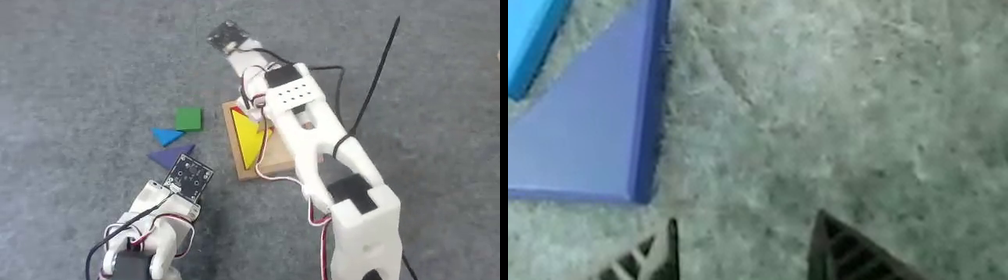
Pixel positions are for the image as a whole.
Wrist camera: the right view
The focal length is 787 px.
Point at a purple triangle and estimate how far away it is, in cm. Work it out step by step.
Pixel: (591, 128)
Endpoints: (552, 82), (654, 181)
Span in pixels = √((654 − 552)² + (181 − 82)²) = 142 px
Real span ≈ 3.1 cm
Distance = focal length × real span ÷ span in pixels = 787 × 3.1 ÷ 142 = 17.2 cm
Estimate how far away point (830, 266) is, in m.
0.113
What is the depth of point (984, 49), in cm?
14.8
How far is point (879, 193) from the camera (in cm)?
14.7
